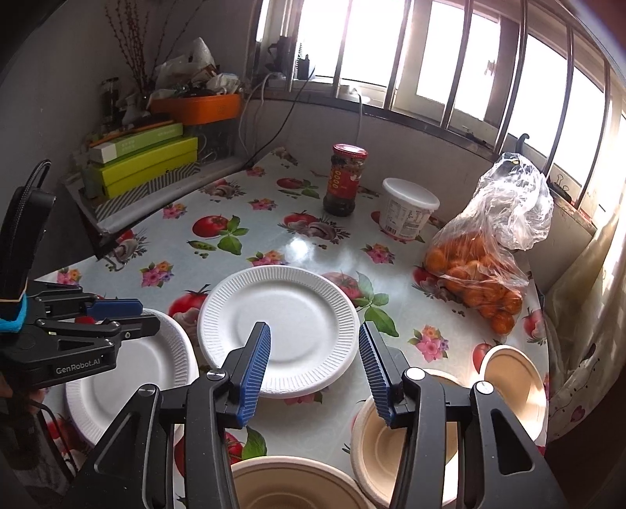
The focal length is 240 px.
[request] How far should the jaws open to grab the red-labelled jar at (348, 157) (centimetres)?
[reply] The red-labelled jar at (348, 157) is roughly 5.7 centimetres across.
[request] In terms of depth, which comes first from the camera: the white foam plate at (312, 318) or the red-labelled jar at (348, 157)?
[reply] Of the white foam plate at (312, 318) and the red-labelled jar at (348, 157), the one in front from the camera's view is the white foam plate.
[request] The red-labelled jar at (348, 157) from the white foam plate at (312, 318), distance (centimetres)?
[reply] As the crow flies, the red-labelled jar at (348, 157) to the white foam plate at (312, 318) is 28.6 centimetres.
